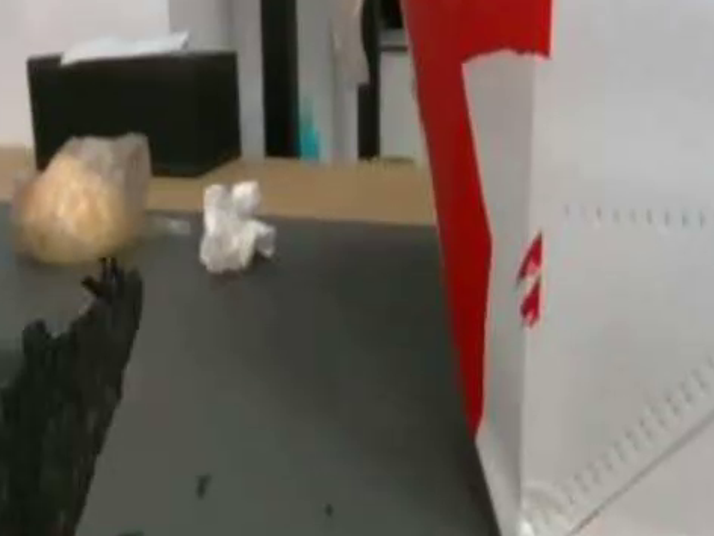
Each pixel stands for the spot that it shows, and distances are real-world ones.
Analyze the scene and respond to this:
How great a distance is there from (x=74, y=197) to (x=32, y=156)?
46.0cm

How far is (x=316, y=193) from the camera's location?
2.385 feet

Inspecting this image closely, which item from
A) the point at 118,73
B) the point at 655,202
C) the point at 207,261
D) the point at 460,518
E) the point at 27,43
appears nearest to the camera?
the point at 655,202

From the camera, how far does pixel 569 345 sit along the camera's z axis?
23.4 centimetres

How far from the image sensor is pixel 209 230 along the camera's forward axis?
1.696 feet

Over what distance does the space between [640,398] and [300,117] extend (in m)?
0.916

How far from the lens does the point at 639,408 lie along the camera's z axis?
0.751 feet

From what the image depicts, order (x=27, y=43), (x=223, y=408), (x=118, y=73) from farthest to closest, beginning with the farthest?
1. (x=27, y=43)
2. (x=118, y=73)
3. (x=223, y=408)

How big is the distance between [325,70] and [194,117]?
1.717 ft

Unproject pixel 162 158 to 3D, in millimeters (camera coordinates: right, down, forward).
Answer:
(-216, -92, 831)

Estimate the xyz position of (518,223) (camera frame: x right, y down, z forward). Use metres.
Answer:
(0.053, -0.011, 0.238)

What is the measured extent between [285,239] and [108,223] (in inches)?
5.24

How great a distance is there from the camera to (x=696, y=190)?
0.714ft

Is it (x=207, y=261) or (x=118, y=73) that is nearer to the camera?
(x=207, y=261)

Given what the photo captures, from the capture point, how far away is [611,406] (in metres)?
0.232

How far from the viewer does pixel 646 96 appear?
8.63 inches

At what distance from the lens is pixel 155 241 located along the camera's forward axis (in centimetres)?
58.0

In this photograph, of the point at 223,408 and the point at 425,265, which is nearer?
the point at 223,408

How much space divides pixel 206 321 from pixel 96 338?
1.123 feet

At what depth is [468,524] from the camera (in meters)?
0.275

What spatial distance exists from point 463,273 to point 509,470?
0.181 ft

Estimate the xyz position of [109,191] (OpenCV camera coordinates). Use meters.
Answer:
(-0.184, -0.043, 0.558)

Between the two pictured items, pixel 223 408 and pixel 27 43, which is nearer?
pixel 223 408
